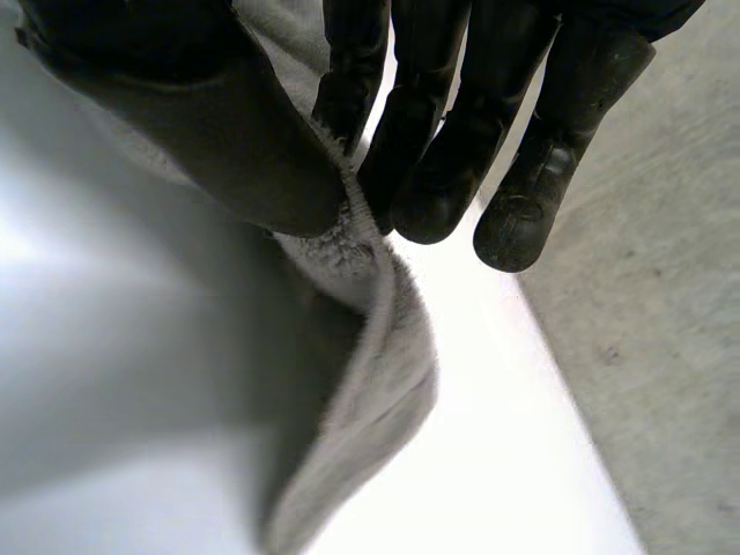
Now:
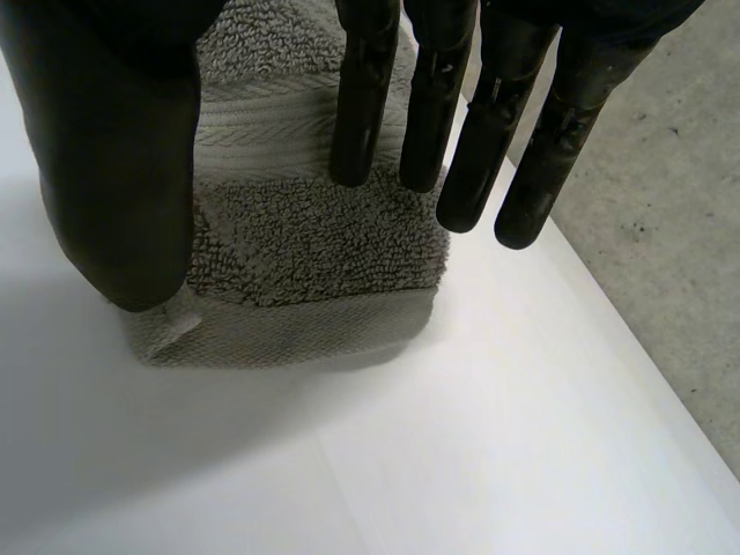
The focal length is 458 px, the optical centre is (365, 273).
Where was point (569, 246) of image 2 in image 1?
[549, 357]
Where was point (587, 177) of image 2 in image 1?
[575, 296]
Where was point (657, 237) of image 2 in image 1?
[627, 365]
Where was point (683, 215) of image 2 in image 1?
[653, 351]
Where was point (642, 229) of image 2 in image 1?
[615, 354]
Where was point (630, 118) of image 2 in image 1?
[620, 252]
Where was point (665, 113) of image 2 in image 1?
[650, 256]
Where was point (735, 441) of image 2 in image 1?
out of view
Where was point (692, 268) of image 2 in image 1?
[654, 400]
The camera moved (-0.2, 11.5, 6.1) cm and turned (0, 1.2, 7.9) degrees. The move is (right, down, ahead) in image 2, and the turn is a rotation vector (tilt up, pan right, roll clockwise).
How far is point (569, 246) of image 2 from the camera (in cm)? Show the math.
In image 1: (549, 357)
Lens distortion: small
Corrected for the turn = (549, 357) rotated by (0, -1.2, -7.9) degrees = (548, 331)
Disparity in y = 331 - 246 = 85 px
Pixels from centre = 331 - 273 = 58 px
Depth = (focal length · move down - pixels from centre · move ahead) / disparity = (458 · 11.5 - 58 · 6.1) / 85 = (5267 - 353.8) / 85 = 4913.2 / 85 = 57.8 cm
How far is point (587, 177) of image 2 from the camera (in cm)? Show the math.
In image 1: (575, 296)
Lens distortion: small
Corrected for the turn = (575, 296) rotated by (0, -1.2, -7.9) degrees = (565, 268)
Disparity in y = 268 - 177 = 91 px
Pixels from centre = 268 - 273 = -5 px
Depth = (focal length · move down - pixels from centre · move ahead) / disparity = (458 · 11.5 - (-5) · 6.1) / 91 = (5267 - (-30.5)) / 91 = 5297.5 / 91 = 58.2 cm
